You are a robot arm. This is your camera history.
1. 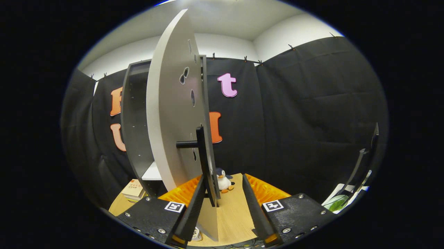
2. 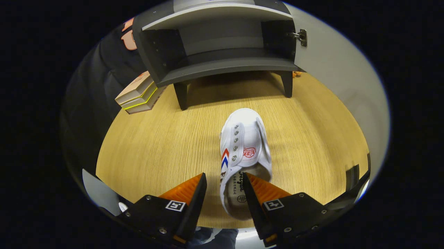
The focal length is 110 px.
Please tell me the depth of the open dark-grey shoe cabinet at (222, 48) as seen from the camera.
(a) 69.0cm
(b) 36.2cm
b
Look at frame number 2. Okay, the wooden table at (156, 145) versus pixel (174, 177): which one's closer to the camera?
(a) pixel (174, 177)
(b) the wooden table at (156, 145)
a
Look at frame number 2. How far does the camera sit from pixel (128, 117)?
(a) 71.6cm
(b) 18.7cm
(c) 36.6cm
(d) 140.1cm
c
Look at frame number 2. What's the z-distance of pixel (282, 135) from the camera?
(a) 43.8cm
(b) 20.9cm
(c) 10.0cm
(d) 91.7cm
b
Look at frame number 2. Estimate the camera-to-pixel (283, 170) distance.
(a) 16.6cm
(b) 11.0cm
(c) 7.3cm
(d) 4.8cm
a
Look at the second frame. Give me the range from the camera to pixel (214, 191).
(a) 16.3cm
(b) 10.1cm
a
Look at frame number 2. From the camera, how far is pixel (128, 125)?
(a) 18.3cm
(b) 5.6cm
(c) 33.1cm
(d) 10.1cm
c
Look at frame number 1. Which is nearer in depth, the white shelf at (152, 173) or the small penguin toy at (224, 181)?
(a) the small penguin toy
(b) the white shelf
b
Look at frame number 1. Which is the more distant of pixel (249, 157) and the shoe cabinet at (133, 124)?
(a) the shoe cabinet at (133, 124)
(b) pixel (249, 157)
b
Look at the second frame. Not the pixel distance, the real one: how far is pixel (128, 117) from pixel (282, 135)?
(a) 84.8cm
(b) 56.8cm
b
